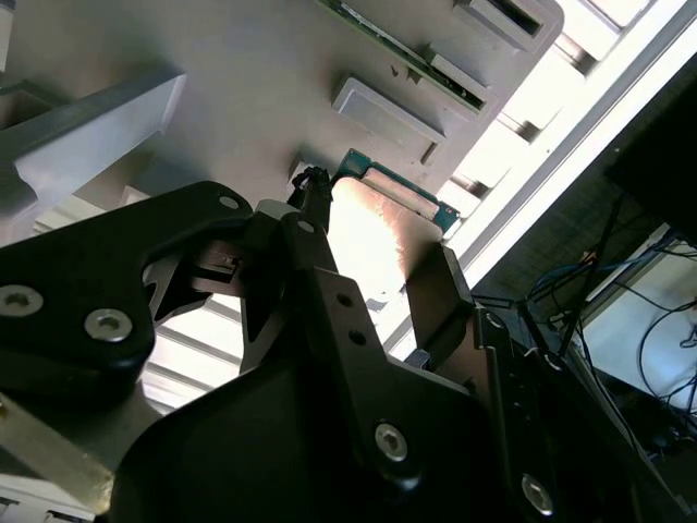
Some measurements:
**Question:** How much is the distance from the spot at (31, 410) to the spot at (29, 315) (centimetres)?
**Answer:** 1.3 centimetres

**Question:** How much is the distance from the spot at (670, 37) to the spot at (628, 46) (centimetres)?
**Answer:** 1.9 centimetres

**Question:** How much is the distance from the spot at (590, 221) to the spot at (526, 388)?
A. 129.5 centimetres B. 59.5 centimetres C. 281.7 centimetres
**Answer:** A

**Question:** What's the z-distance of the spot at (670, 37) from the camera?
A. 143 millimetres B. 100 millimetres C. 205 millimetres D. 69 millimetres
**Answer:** C

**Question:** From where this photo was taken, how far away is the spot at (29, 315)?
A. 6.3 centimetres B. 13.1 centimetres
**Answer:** A

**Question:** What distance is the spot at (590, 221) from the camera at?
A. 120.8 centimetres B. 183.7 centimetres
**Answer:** A

